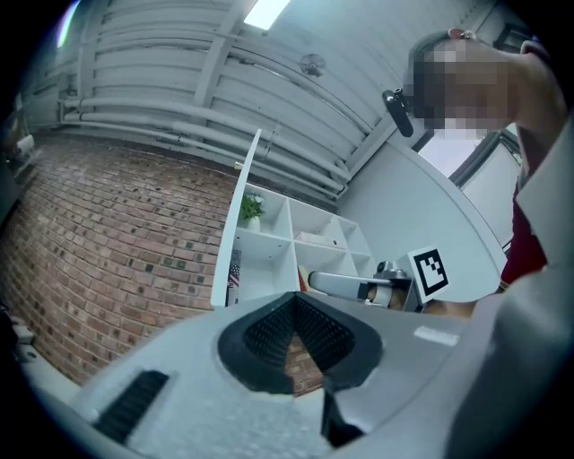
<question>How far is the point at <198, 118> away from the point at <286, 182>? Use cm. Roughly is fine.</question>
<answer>I'd say 113 cm.</answer>
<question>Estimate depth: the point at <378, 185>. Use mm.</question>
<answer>The depth is 1339 mm.</answer>
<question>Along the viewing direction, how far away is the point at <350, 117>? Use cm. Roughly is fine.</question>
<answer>About 122 cm from the camera.</answer>
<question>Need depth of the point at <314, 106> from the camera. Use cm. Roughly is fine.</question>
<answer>Roughly 114 cm.</answer>
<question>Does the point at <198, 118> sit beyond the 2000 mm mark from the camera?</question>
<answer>no</answer>
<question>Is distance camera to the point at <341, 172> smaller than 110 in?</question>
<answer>yes</answer>
